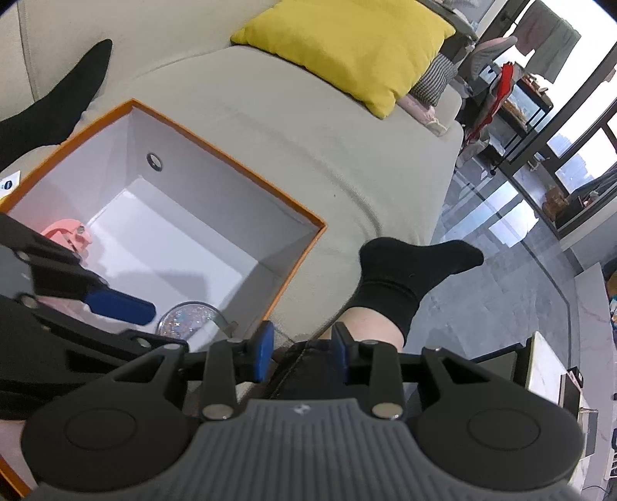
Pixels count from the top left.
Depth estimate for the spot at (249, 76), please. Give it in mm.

462 millimetres.

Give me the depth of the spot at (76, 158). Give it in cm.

17.7 centimetres.

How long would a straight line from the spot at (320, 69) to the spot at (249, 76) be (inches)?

6.4 inches.

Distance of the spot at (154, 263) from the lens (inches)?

10.4 inches.

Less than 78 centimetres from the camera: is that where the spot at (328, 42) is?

Yes.

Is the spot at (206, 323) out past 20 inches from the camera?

No.

